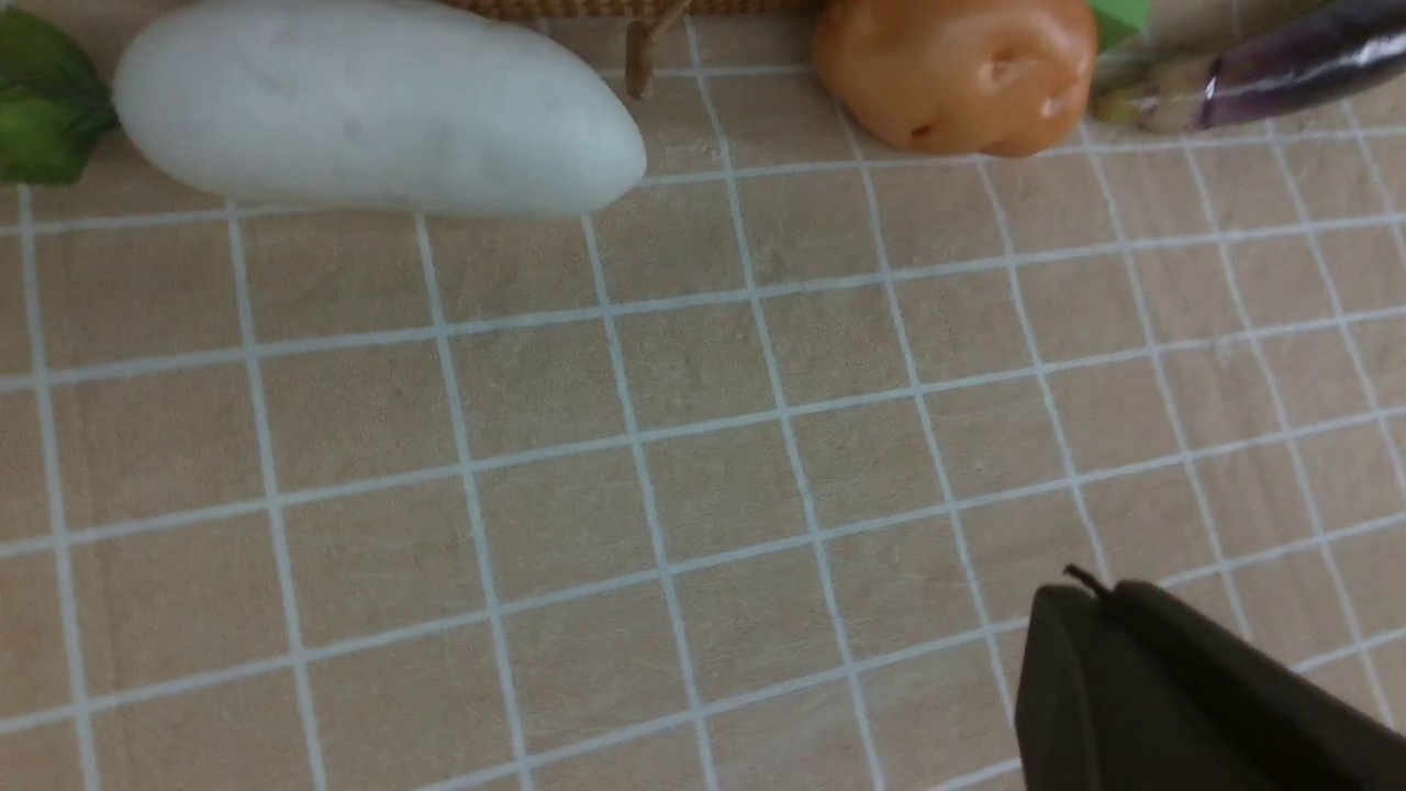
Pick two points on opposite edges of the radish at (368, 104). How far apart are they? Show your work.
Physical size ≈ 12.2 cm
Edge pixels: (112, 92), (632, 117)
Size in the image = √((632 - 112)² + (117 - 92)²) = 521 px
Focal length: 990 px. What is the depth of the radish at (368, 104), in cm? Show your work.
Depth = focal length × physical size / size in the image = 990 × 12.2 / 521 = 23.2 cm
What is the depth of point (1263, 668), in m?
0.093
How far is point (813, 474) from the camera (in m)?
0.301
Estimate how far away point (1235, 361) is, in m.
0.363
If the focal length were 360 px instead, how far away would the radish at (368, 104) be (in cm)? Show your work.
Depth = focal length × physical size / size in the image = 360 × 12.2 / 521 = 8.4 cm
